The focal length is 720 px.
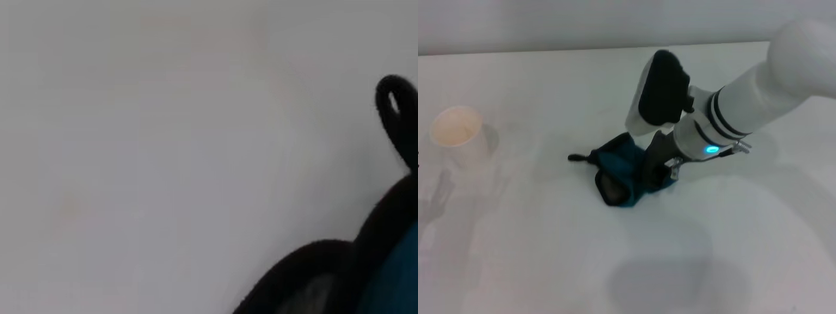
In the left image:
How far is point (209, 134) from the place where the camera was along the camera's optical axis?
21.8 cm

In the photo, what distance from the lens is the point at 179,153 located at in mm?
216

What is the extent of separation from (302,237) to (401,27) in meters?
0.081

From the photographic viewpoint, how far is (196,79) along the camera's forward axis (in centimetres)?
22.7

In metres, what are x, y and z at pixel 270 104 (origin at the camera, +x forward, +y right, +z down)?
(0.222, 0.019, -0.016)

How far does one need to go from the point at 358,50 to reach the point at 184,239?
83 mm

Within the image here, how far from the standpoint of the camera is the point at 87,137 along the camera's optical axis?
0.220 m

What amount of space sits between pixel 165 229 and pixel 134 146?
0.028m

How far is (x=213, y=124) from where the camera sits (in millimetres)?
220

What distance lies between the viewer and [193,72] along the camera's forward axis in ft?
0.748

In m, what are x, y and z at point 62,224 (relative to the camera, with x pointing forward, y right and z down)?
(0.208, -0.040, 0.019)

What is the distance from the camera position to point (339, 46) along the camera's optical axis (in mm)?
230

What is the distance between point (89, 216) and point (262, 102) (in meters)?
0.061

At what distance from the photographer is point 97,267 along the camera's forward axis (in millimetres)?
202

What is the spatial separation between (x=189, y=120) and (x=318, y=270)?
0.200 ft

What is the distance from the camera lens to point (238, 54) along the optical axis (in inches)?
9.06

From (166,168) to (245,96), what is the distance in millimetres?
34

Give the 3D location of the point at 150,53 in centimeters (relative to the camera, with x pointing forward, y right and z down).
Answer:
(23.2, -1.9, -3.3)
